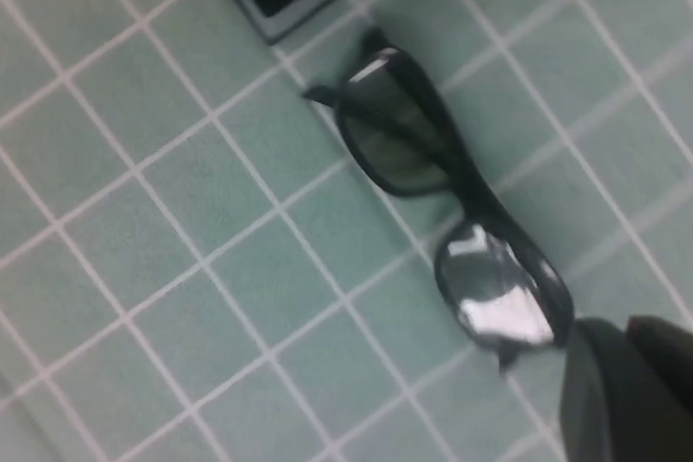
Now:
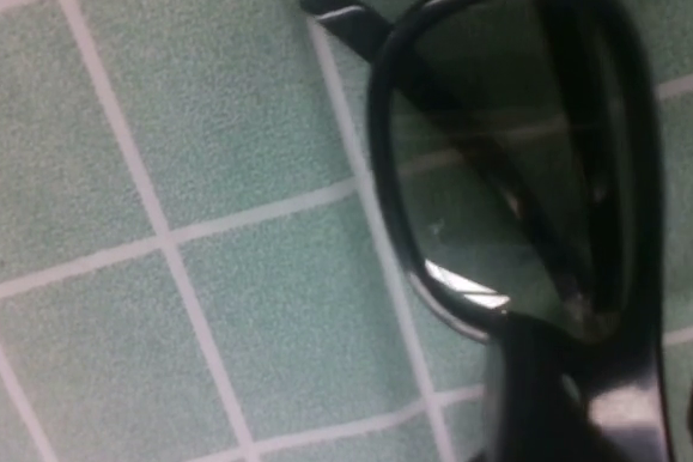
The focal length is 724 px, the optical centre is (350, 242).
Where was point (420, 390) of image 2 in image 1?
[410, 244]
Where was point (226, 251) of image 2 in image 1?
[304, 206]
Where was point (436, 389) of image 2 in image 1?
[416, 241]
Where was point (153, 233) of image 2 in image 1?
[271, 208]
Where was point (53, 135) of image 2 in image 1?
[219, 179]
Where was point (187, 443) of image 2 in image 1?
[312, 306]
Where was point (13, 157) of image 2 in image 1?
[205, 193]
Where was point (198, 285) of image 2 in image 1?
[296, 226]
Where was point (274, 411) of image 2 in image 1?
[347, 276]
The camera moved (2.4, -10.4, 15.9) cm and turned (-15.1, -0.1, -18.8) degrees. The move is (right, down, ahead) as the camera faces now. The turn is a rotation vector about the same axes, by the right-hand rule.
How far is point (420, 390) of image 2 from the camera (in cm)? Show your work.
In image 1: (410, 244)
Lens distortion: small
Corrected for the turn = (410, 244) rotated by (15.1, 0.1, 18.8) degrees = (441, 73)
Parallax in y = 73 − 390 = -317 px
Pixels from centre = 73 − 242 = -169 px
Depth = (focal length × move down − pixels from centre × move ahead) ÷ parallax = (724 × (-10.4) − (-169) × 15.9) ÷ (-317) = (-7529.6 − (-2687.1)) ÷ (-317) = -4842.5 ÷ (-317) = 15.3 cm
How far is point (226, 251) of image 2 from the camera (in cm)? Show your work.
In image 1: (304, 206)
Lens distortion: small
Corrected for the turn = (304, 206) rotated by (15.1, 0.1, 18.8) degrees = (350, -3)
Parallax in y = -3 − 251 = -254 px
Pixels from centre = -3 − 242 = -245 px
Depth = (focal length × move down − pixels from centre × move ahead) ÷ parallax = (724 × (-10.4) − (-245) × 15.9) ÷ (-254) = (-7529.6 − (-3895.5)) ÷ (-254) = -3634.1 ÷ (-254) = 14.3 cm
